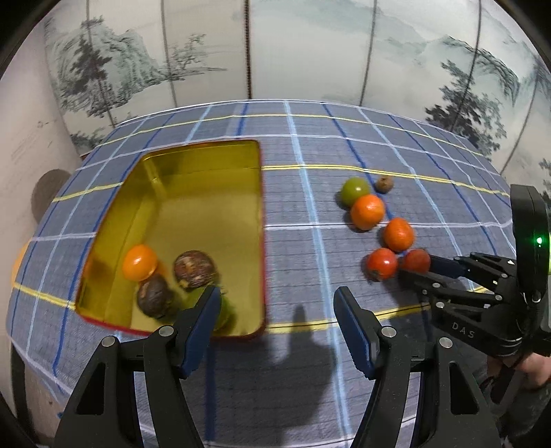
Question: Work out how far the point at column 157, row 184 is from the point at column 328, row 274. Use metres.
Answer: approx. 0.268 meters

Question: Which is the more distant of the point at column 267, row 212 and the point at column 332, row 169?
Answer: the point at column 332, row 169

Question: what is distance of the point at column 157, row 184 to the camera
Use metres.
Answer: approx. 0.278 meters

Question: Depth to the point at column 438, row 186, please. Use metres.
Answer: approx. 0.295 meters

